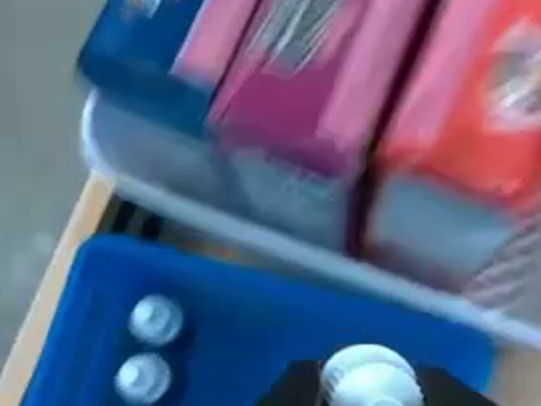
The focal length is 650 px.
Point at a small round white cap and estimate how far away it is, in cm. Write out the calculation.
Pixel: (158, 313)
Opposite edges: (130, 320), (181, 320)
Size in pixels = 181 - 130 = 51 px
Real size ≈ 1.9 cm
Depth = focal length · real size / size in pixels = 650 · 1.9 / 51 = 24.2 cm
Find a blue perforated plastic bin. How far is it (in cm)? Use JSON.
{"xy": [269, 321], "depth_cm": 26.3}
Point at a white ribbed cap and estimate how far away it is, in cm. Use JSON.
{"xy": [366, 375], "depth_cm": 9.6}
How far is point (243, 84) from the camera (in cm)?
16.8
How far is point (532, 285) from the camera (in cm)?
27.8
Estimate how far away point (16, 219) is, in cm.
117.3
